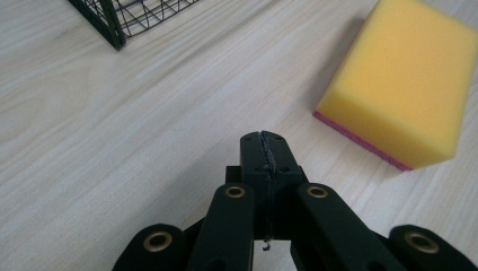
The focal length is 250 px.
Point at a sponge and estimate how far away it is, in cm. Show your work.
Pixel: (392, 103)
Edges: (349, 50), (462, 113)
Size in pixels = √((462 - 349)² + (113 - 50)²) = 129 px
Physical size ≈ 7.2 cm
Depth = focal length · physical size / size in pixels = 250 · 7.2 / 129 = 14.0 cm
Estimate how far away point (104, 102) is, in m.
0.145
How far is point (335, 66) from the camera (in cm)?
17.7
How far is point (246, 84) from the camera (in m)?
0.162
